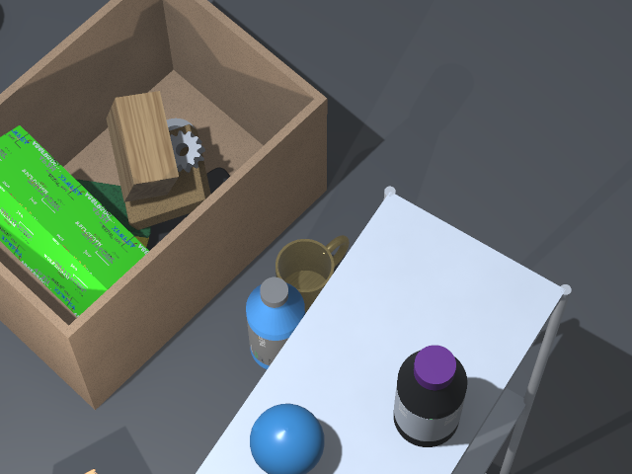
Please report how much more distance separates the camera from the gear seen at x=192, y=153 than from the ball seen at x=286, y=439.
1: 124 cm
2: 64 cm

2

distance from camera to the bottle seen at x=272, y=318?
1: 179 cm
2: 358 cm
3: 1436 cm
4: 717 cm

1

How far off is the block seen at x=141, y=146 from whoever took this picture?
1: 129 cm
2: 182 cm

2

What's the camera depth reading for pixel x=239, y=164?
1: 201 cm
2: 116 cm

1

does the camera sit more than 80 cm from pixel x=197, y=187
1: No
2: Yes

2

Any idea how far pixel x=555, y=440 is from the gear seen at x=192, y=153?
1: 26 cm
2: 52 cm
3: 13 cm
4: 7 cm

2

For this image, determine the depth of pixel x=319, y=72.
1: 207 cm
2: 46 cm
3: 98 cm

1

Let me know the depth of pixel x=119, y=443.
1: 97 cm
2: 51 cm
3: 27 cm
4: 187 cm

4

